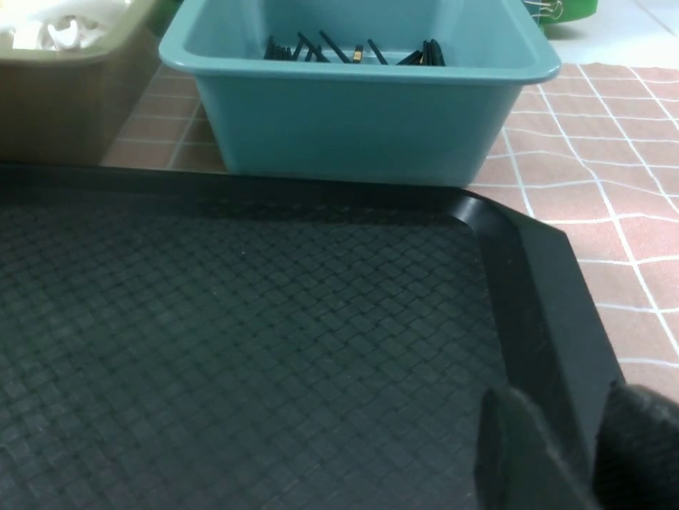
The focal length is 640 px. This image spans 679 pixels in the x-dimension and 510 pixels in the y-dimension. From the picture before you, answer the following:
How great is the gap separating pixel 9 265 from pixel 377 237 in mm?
201

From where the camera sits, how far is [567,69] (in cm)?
60.8

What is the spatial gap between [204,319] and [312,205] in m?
0.112

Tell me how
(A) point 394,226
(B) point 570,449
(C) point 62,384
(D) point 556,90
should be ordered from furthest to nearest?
(D) point 556,90 > (A) point 394,226 > (C) point 62,384 > (B) point 570,449

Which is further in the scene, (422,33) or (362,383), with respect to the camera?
(422,33)

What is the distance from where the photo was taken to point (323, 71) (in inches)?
14.05

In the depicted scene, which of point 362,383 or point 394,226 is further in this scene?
point 394,226

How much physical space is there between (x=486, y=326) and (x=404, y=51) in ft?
1.241

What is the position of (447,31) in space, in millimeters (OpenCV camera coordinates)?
(97, -201, 584)

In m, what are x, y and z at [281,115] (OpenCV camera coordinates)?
(-0.035, -0.084, 0.390)

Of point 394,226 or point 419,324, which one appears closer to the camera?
point 419,324

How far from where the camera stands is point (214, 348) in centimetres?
30.3

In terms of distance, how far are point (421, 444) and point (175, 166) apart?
261 mm

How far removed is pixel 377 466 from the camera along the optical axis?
0.837 ft

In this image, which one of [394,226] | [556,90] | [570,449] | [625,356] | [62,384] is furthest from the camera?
[556,90]

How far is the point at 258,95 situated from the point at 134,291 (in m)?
0.133

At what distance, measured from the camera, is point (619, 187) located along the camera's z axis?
1.453 ft

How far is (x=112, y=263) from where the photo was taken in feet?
1.145

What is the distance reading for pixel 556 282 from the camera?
0.313 metres

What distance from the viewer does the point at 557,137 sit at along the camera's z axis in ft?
1.640

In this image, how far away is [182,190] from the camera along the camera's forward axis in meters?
0.403

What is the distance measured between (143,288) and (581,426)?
21.9 cm

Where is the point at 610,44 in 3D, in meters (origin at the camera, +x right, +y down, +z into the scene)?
(0.272, -0.211, 0.655)
